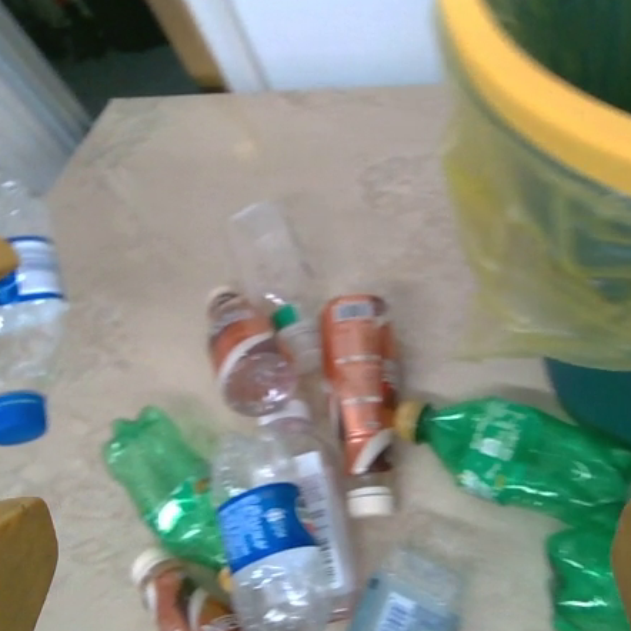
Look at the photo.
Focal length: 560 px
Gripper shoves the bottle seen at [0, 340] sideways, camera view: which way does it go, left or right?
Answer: Left.
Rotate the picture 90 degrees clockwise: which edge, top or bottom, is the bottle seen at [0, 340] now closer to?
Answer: Top.
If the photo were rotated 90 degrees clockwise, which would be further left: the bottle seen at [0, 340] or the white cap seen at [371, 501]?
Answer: The white cap.
